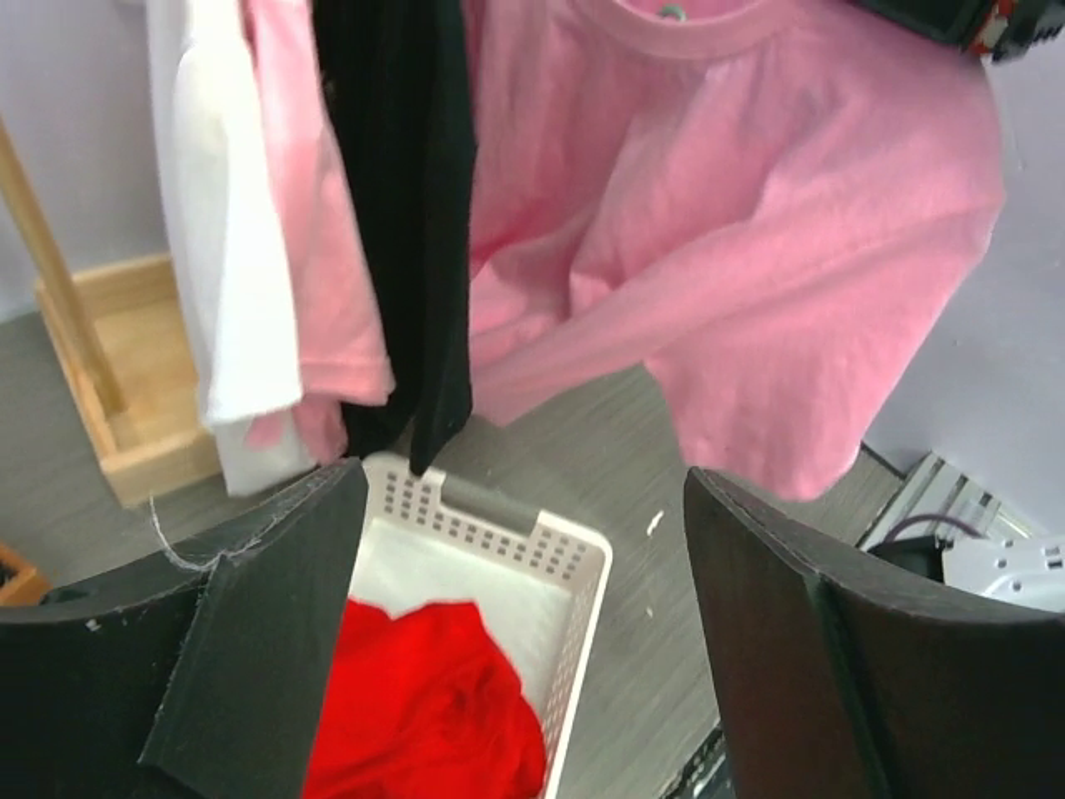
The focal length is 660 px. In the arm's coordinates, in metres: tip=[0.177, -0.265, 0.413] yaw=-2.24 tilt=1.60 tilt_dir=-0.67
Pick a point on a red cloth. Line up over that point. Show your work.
Red cloth: at (426, 714)
Where the gripper would land: (428, 764)
Gap right in the picture ≈ -0.004 m
Gap up in the picture ≈ 0.025 m
Picture right, in the arm's axes = (cos(yaw), sin(yaw)) = (cos(-2.24), sin(-2.24)) = (-0.620, -0.784)
Picture up, in the arm's axes = (-sin(yaw), cos(yaw)) = (0.784, -0.620)
Move = gap right · picture right + gap up · picture up = -0.004 · (-0.620, -0.784) + 0.025 · (0.784, -0.620) = (0.022, -0.012) m
Goal = tip + move = (0.177, -0.265) + (0.022, -0.012) = (0.199, -0.277) m
Length of the move = √(0.022² + (-0.012)²) = 0.025 m
Lined up to begin with (within 0.02 m)? 0.025 ≥ 0.02, so no
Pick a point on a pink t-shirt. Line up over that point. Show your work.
Pink t-shirt: at (741, 200)
Where the gripper would land: (428, 764)
Gap right in the picture ≈ 0.143 m
Gap up in the picture ≈ 0.264 m
Picture right, in the arm's axes = (cos(yaw), sin(yaw)) = (cos(-2.24), sin(-2.24)) = (-0.620, -0.784)
Picture up, in the arm's axes = (-sin(yaw), cos(yaw)) = (0.784, -0.620)
Move = gap right · picture right + gap up · picture up = 0.143 · (-0.620, -0.784) + 0.264 · (0.784, -0.620) = (0.118, -0.276) m
Goal = tip + move = (0.177, -0.265) + (0.118, -0.276) = (0.295, -0.541) m
Length of the move = √(0.118² + (-0.276)²) = 0.300 m
Lined up to begin with (within 0.02 m)? 0.300 ≥ 0.02, so no
